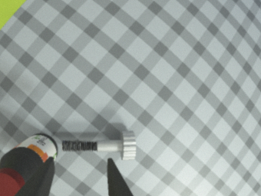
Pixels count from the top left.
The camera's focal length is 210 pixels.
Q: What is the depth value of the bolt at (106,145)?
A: About 10.0 inches
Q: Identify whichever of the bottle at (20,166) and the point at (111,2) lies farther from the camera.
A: The point at (111,2)
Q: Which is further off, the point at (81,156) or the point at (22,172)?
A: The point at (81,156)
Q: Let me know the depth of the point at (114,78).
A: About 11.1 inches
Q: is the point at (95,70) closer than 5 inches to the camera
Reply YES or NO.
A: NO
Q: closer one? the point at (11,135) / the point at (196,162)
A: The point at (11,135)
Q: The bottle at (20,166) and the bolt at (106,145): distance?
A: About 4.6 inches
